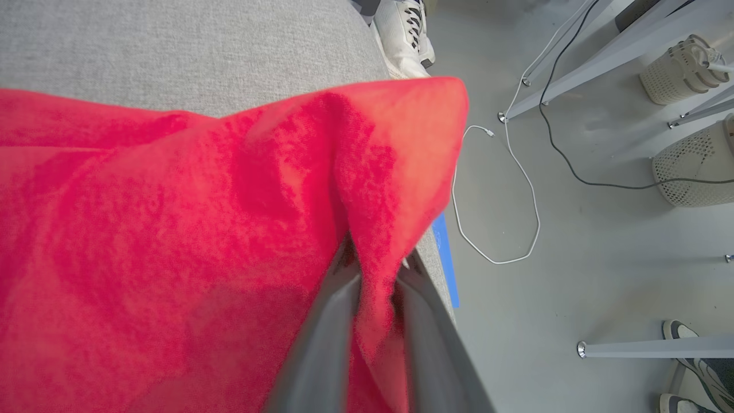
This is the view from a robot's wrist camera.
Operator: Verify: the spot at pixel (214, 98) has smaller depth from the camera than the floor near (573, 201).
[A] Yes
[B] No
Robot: [A]
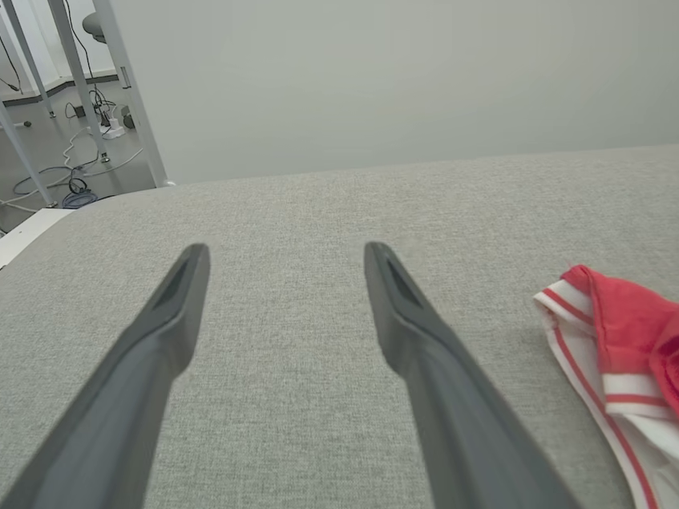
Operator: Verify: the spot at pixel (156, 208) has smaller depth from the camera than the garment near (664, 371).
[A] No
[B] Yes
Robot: [A]
